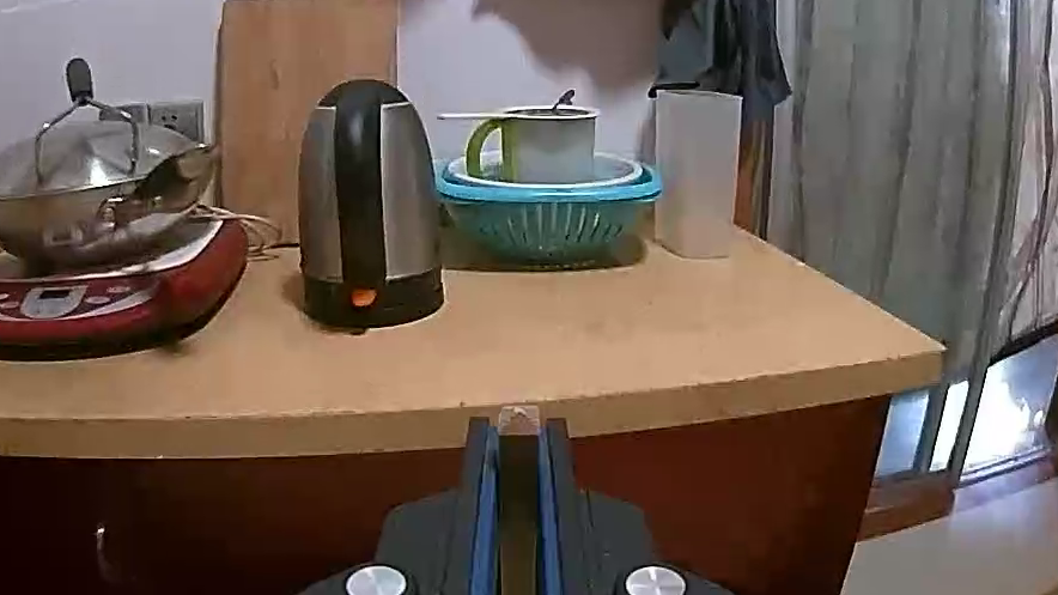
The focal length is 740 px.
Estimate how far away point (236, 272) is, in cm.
81.1
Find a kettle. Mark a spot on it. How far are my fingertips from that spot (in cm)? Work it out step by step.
Where the fingertips would meet: at (517, 453), depth ≈ 13.1 cm
Kettle: at (369, 204), depth ≈ 66.6 cm
Ahead = object depth - fingertip depth = 66.6 - 13.1 = 53.5 cm
Right of the fingertips ≈ -13.6 cm
Down from the fingertips ≈ -8.7 cm
Total distance = √(ahead² + right² + down²) = √(53.5² + (-13.6)² + (-8.7)²) = 55.9 cm
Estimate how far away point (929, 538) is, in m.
1.484
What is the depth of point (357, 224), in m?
0.668
